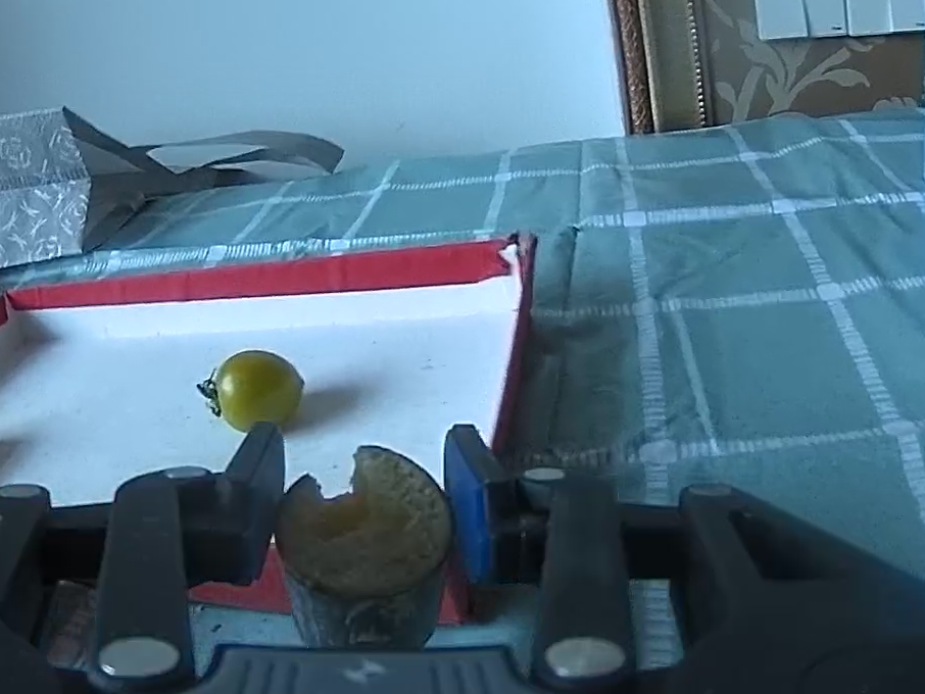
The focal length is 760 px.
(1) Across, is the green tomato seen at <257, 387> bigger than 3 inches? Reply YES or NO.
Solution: NO.
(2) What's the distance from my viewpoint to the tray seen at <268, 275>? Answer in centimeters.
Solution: Approximately 38.8 centimeters.
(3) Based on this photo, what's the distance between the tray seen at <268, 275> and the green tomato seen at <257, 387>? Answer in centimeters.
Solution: Close to 10.5 centimeters.
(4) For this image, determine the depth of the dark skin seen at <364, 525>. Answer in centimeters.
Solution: Roughly 12.1 centimeters from the viewpoint.
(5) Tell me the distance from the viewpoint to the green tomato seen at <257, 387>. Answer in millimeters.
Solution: About 292 millimeters from the camera.
